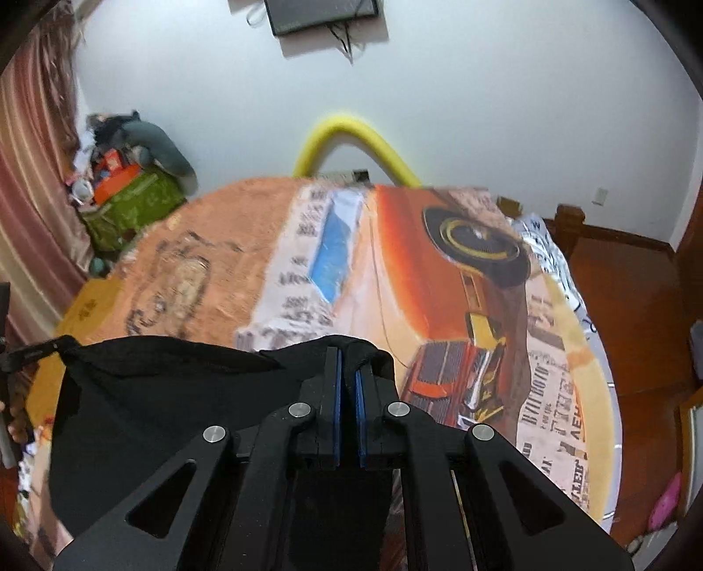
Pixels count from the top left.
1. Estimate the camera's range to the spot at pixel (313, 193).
42.7 centimetres.
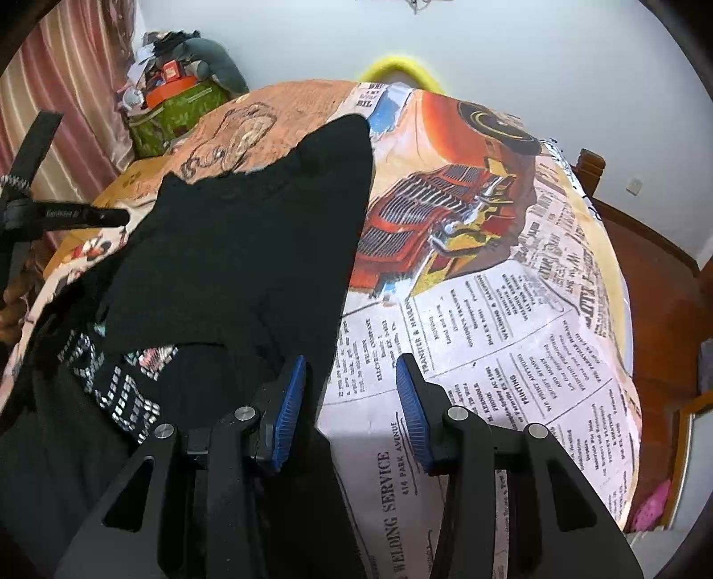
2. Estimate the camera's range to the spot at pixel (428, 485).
8.6 centimetres.
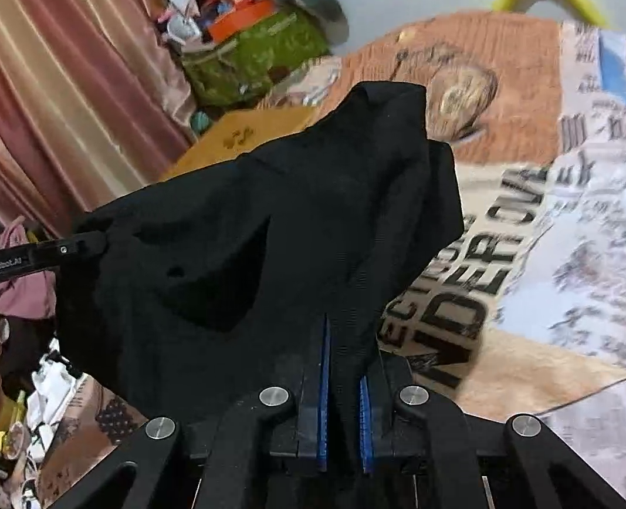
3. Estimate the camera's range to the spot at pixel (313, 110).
70.8 centimetres.
